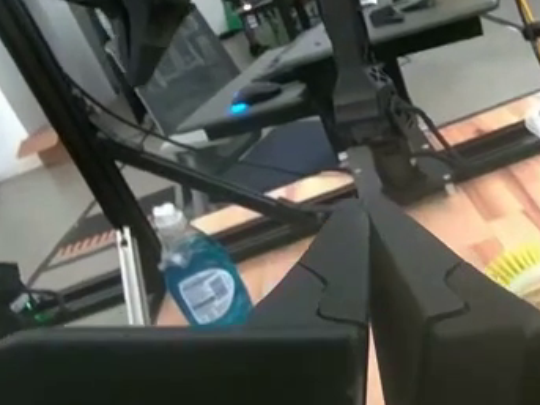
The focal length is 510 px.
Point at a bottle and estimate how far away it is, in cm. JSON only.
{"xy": [203, 281], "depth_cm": 55.0}
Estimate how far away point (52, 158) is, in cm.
531.8
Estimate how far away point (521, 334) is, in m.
0.04
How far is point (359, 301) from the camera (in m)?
0.06
